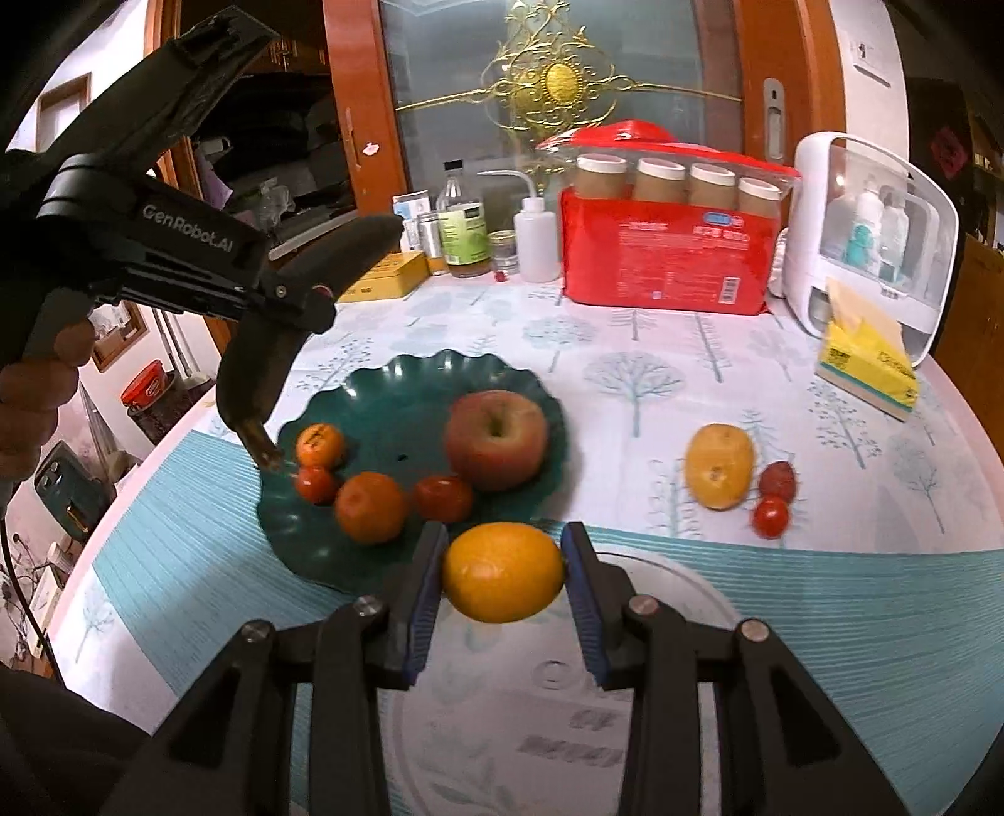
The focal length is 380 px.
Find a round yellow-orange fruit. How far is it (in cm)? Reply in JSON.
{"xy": [503, 570], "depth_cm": 9.9}
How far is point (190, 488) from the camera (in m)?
0.293
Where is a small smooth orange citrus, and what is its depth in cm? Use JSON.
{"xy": [371, 505], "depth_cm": 21.5}
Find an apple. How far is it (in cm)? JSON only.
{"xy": [496, 432], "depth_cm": 23.1}
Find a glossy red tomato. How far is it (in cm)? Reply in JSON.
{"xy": [772, 511], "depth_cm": 19.7}
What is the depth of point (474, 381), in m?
0.339
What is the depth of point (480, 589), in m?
0.098
